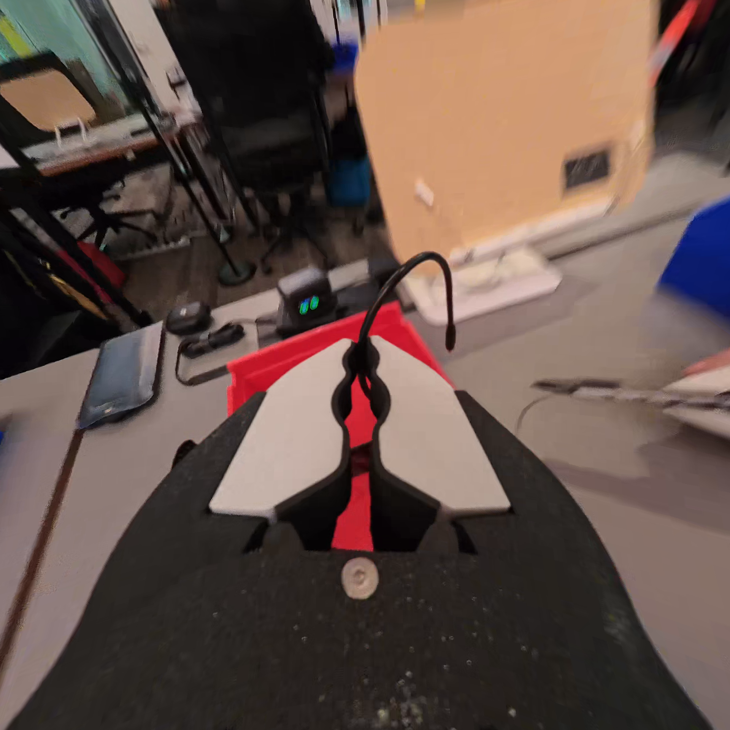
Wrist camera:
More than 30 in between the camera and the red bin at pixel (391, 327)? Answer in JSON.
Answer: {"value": false}
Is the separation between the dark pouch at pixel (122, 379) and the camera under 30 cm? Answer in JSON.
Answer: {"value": false}
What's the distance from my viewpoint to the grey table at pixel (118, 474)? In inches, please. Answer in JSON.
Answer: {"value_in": 15.8}
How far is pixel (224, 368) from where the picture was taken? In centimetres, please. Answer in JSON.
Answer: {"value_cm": 48.8}
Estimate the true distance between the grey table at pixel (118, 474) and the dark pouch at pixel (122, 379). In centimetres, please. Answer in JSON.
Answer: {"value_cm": 16.0}
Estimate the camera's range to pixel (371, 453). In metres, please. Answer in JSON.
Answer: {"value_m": 0.075}
